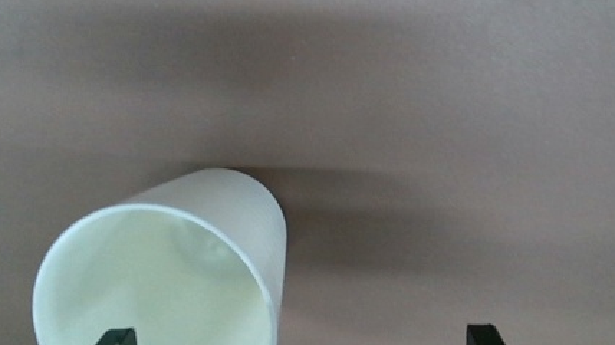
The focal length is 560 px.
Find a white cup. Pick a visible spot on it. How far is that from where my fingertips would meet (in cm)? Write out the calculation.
Where the fingertips would meet: pixel (301, 334), depth ≈ 16.4 cm
White cup: pixel (177, 265), depth ≈ 24.0 cm
Ahead = object depth − fingertip depth = 24.0 − 16.4 = 7.6 cm
Right of the fingertips ≈ -5.9 cm
Down from the fingertips ≈ -0.2 cm
Total distance = √(ahead² + right² + down²) = √(7.6² + (-5.9)² + (-0.2)²) = 9.6 cm
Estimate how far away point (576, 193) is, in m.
0.229
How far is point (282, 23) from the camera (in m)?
0.224
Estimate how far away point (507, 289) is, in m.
0.238
